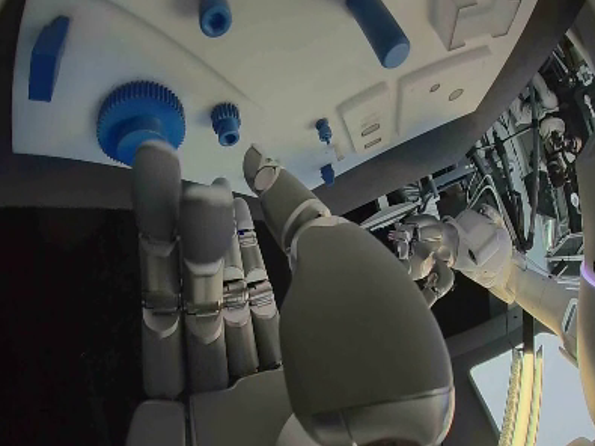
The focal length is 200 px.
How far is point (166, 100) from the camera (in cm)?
9.7
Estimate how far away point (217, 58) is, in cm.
9.0
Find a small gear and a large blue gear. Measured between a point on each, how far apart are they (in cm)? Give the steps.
Small gear: at (226, 119), depth ~ 12.9 cm
Large blue gear: at (142, 116), depth ~ 9.3 cm
Gap in the image plane ~ 4.5 cm
Depth gap = 12.9 - 9.3 = 3.6 cm
Straight-line distance = sqrt(gap in the image plane**2 + depth gap**2) = sqrt(4.5**2 + 3.6**2) = 5.8 cm
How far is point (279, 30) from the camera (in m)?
0.09
